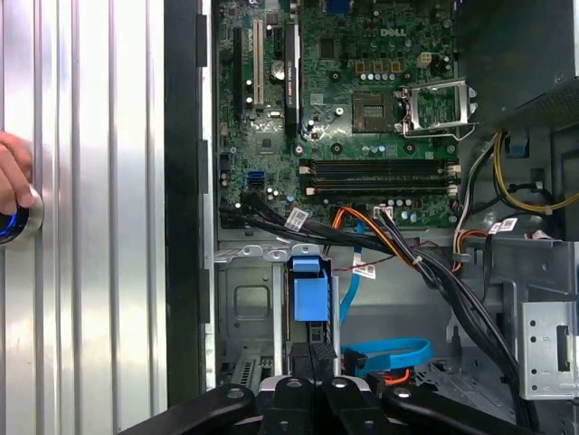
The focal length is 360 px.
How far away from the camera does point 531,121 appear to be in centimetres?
32.3

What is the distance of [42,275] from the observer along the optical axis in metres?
0.379

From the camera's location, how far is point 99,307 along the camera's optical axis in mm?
380

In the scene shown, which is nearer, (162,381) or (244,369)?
(244,369)

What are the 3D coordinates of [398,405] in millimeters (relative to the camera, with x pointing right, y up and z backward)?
(32, -54, -104)

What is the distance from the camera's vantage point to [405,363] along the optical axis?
0.234 m

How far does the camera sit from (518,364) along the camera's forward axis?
228 millimetres

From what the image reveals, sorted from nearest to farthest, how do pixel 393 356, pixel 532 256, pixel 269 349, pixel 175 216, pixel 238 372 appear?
pixel 175 216
pixel 393 356
pixel 532 256
pixel 238 372
pixel 269 349

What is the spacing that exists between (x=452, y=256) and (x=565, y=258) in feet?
0.459

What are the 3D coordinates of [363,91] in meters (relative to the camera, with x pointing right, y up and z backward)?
(0.078, 0.133, -0.369)

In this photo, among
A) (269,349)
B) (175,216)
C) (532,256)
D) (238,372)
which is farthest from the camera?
(269,349)

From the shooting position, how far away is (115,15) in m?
0.386

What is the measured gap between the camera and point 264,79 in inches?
14.40

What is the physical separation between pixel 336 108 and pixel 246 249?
21.1 centimetres

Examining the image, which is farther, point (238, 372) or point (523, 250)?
point (238, 372)

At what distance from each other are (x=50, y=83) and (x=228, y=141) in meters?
0.208

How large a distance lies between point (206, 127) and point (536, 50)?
0.248 metres

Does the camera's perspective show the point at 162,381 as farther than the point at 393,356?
Yes

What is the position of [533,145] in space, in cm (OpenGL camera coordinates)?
(26.5, 8.2, -38.2)

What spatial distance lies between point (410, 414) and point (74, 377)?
39.6cm

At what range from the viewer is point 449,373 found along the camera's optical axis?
366 millimetres

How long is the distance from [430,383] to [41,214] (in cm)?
43.0

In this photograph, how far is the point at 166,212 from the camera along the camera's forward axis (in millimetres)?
206
